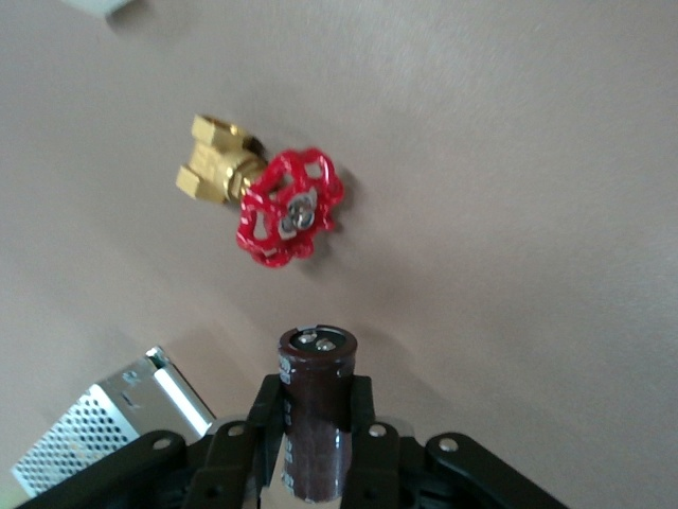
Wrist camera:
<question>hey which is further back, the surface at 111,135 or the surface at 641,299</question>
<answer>the surface at 111,135</answer>
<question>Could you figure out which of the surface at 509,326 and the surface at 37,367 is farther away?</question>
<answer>the surface at 37,367</answer>
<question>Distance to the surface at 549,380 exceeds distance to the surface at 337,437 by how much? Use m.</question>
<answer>0.024 meters</answer>
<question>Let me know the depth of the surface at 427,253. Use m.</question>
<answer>0.181 meters</answer>
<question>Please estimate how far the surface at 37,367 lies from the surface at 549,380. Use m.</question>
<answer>0.318 meters</answer>
